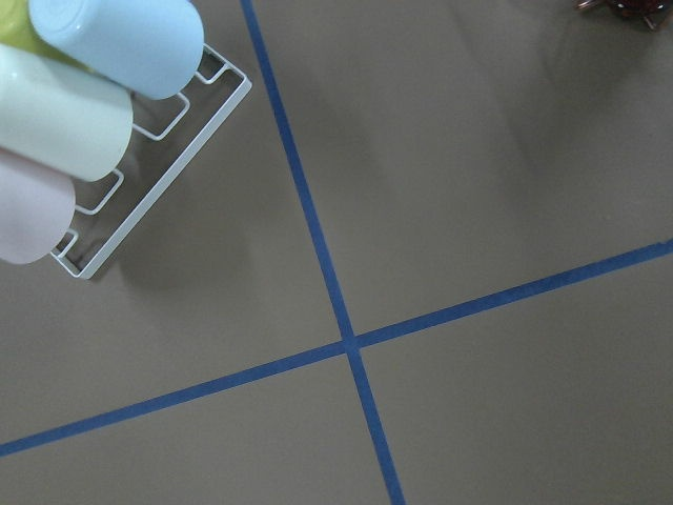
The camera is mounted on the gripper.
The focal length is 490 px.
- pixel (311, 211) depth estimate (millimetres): 394
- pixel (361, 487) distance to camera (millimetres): 353
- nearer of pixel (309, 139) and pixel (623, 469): pixel (623, 469)
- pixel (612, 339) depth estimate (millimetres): 337
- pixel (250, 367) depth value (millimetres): 383
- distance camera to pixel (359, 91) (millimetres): 404
